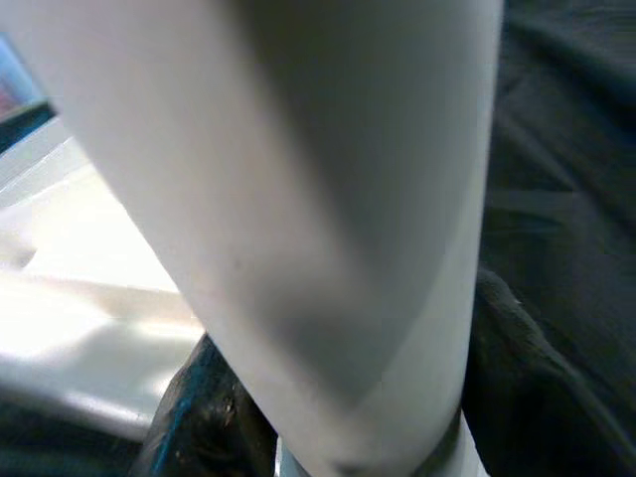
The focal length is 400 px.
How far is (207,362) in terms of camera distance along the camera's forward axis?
2.49 inches

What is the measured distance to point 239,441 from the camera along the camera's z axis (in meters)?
0.060

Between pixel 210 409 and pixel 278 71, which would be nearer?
pixel 278 71

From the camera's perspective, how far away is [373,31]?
0.036 meters

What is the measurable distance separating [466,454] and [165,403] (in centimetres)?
5.2

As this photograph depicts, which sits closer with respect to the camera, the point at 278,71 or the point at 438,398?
the point at 278,71

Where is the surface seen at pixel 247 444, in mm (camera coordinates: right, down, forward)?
(-11, 32, 61)

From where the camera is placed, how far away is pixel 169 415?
58mm

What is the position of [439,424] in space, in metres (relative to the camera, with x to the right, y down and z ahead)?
(0.019, 0.029, 0.062)

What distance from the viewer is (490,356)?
0.060 m

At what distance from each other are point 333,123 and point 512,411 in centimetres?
4.9

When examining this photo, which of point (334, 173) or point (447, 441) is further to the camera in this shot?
point (447, 441)

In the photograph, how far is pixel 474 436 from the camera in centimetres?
6.5

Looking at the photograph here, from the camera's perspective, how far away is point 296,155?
0.132 ft

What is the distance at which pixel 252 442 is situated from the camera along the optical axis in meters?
0.062

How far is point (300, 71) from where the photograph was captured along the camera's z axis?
3.6 cm

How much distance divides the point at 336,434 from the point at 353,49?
49 mm

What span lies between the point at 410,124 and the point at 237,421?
4.8 centimetres

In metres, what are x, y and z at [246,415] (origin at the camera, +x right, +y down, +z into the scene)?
(-0.011, 0.028, 0.061)
